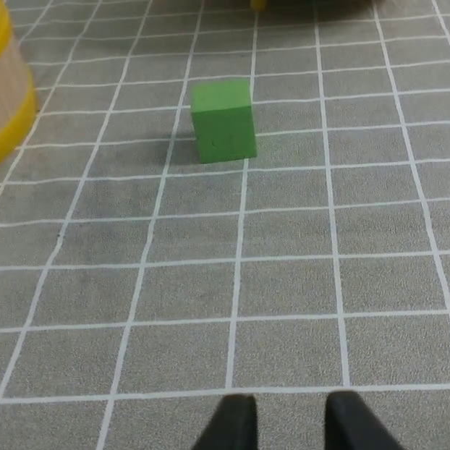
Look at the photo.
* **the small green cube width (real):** 3 cm
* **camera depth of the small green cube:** 37 cm
